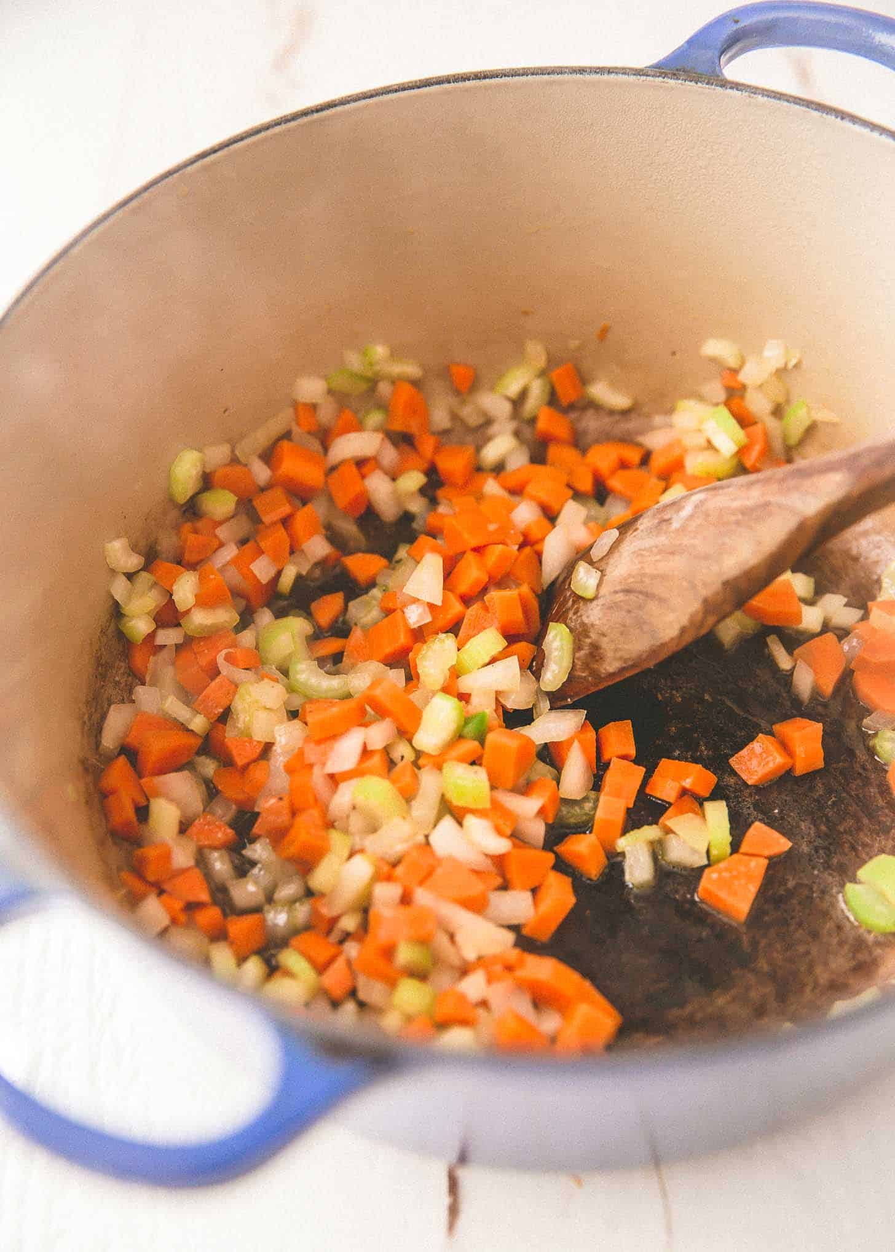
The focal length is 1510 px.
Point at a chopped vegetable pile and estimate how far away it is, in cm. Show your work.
Location: (425, 695)
Edges: (206, 958), (726, 344)
Size in pixels = √((726 − 206)² + (958 − 344)²) = 805 px
Actual size ≈ 17.0 cm
Depth = focal length × actual size / size in pixels = 1510 × 17.0 / 805 = 31.9 cm
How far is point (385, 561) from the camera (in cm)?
34.6
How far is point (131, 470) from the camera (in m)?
0.324
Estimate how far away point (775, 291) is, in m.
0.340
